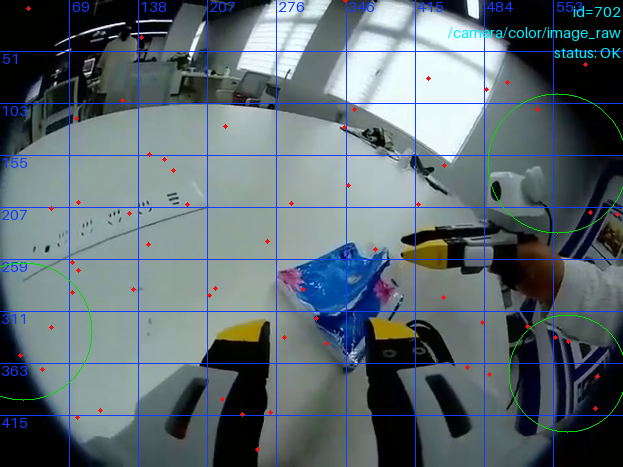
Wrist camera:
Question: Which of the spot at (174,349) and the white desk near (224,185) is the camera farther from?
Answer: white desk near (224,185)

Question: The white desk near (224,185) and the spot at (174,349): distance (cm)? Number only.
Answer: 22.9

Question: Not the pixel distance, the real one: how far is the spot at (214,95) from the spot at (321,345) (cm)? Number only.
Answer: 307.5

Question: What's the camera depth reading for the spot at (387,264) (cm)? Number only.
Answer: 22.7

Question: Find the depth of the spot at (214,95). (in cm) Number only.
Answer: 208.0

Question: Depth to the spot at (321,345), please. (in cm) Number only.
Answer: 15.9

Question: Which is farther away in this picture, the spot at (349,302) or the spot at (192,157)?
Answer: spot at (192,157)

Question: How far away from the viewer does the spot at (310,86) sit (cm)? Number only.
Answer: 223.6

